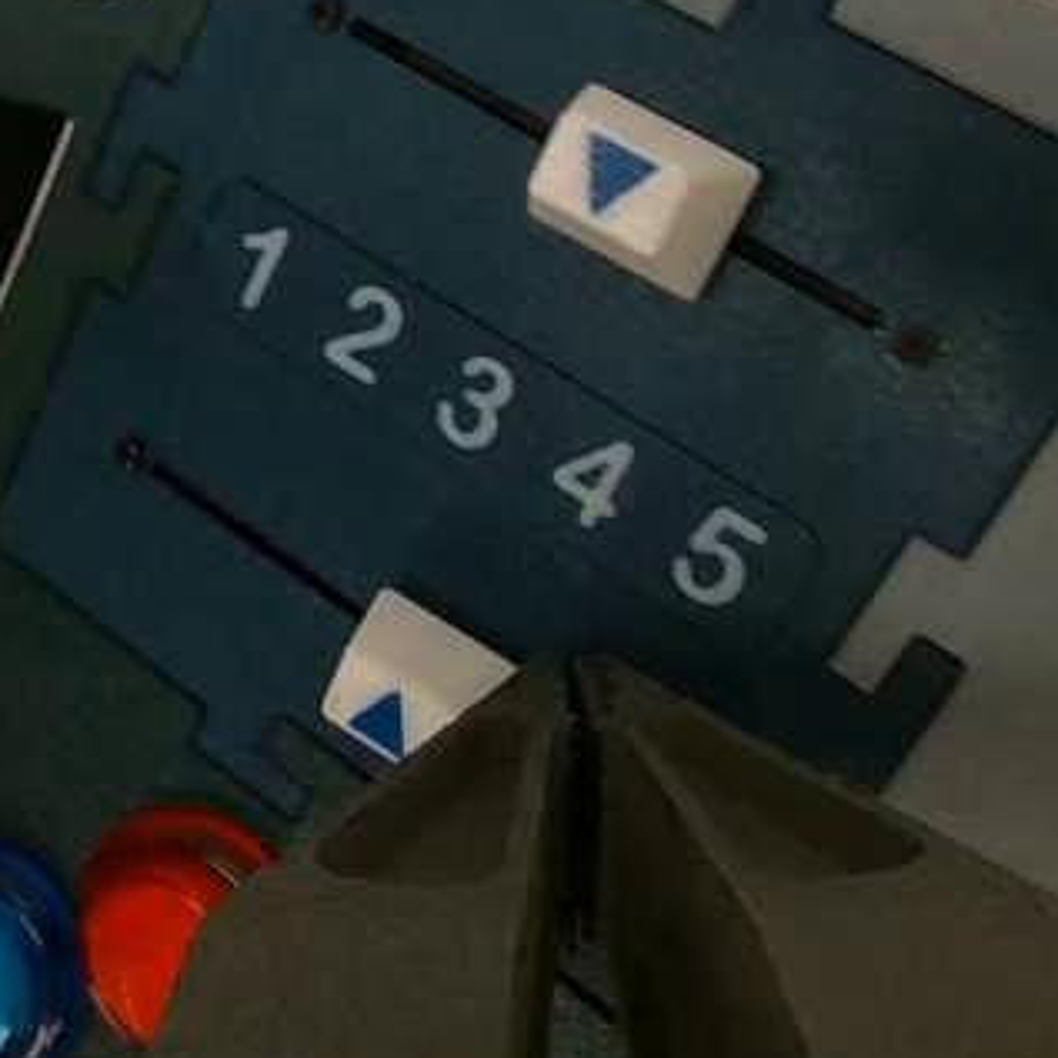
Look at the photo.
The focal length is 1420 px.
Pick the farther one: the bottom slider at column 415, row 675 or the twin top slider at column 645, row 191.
the bottom slider

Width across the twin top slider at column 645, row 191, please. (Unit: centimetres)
approx. 1.4 centimetres

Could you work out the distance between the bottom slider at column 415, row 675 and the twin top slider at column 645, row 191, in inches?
approx. 2.3 inches

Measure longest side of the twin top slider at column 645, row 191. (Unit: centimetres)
approx. 1.9 centimetres

